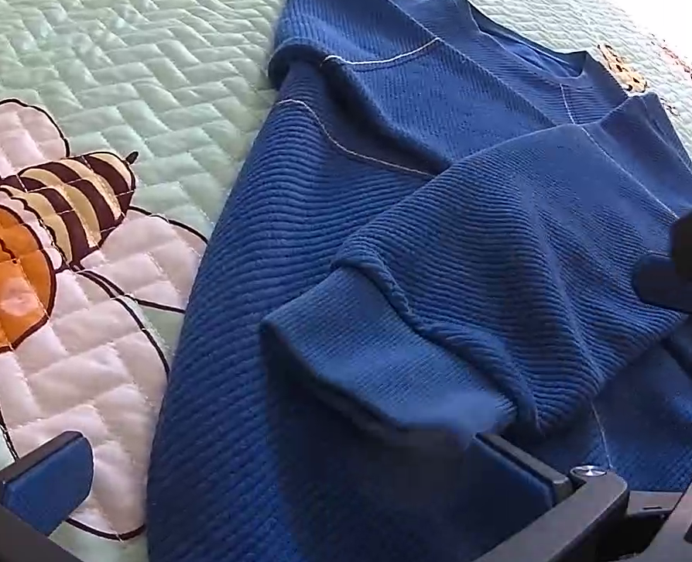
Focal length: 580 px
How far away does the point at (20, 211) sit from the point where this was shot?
Estimated at 0.194 m.
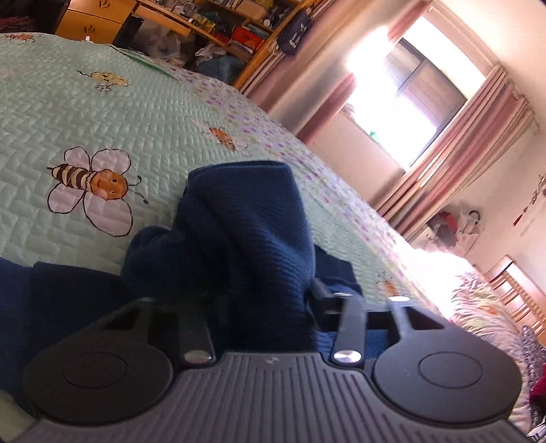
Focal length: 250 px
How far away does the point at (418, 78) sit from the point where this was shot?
Estimated at 2.330 m.
